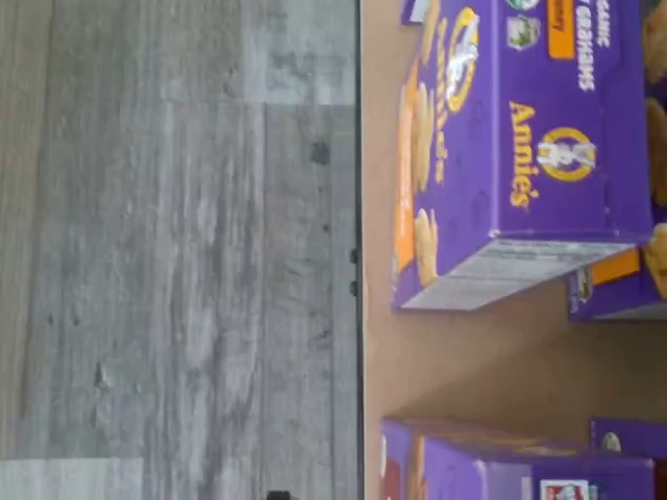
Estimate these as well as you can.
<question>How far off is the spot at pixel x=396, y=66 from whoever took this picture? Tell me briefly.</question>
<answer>The spot at pixel x=396, y=66 has a depth from the camera of 0.400 m.</answer>
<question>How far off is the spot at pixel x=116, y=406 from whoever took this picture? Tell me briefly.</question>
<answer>The spot at pixel x=116, y=406 has a depth from the camera of 0.413 m.</answer>
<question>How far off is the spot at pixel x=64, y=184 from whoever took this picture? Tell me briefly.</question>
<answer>The spot at pixel x=64, y=184 has a depth from the camera of 0.439 m.</answer>
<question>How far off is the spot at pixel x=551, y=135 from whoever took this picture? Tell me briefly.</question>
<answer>The spot at pixel x=551, y=135 has a depth from the camera of 0.180 m.</answer>
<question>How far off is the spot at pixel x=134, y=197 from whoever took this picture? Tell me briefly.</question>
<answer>The spot at pixel x=134, y=197 has a depth from the camera of 0.441 m.</answer>
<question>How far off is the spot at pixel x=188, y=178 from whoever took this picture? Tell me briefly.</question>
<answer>The spot at pixel x=188, y=178 has a depth from the camera of 0.446 m.</answer>
